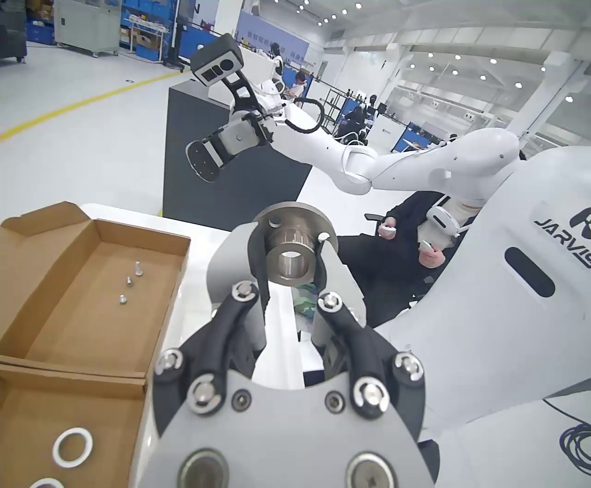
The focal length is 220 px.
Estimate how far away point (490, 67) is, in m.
4.584
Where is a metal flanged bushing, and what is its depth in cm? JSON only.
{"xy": [292, 226], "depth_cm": 13.1}
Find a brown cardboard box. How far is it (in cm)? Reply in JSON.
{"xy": [66, 266], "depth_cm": 40.7}
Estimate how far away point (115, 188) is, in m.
1.656
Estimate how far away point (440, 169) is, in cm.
43.4
